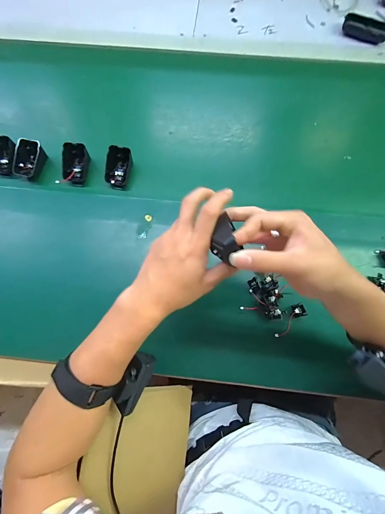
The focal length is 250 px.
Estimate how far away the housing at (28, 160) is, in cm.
48.5
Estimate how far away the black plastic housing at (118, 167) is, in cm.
47.7
